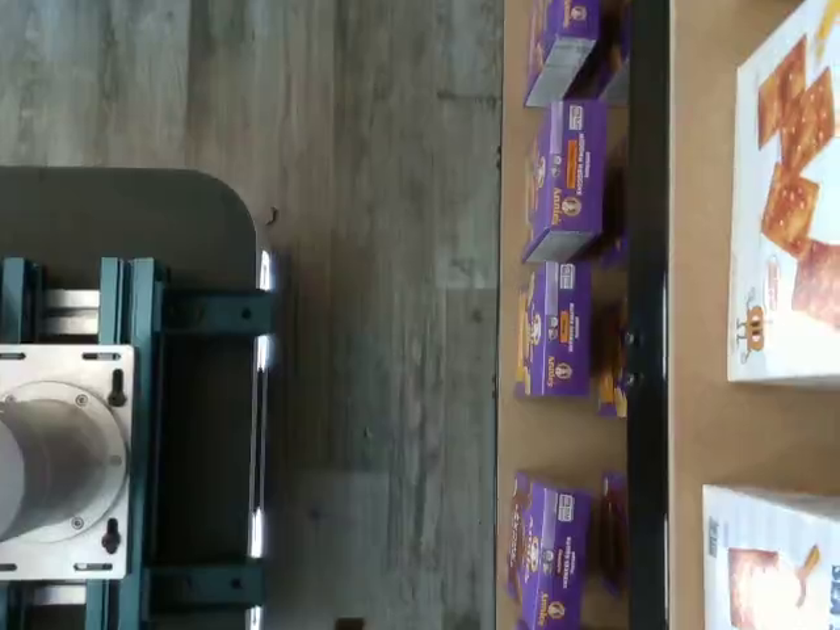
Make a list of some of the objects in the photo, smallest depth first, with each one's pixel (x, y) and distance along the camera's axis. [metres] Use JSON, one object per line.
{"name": "purple snack box", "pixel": [546, 551], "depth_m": 0.771}
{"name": "purple snack box", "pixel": [555, 306], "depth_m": 0.796}
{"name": "purple snack box", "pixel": [566, 171], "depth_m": 0.806}
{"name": "purple snack box", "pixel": [563, 33], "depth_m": 0.833}
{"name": "purple snack box", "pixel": [612, 87], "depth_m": 0.977}

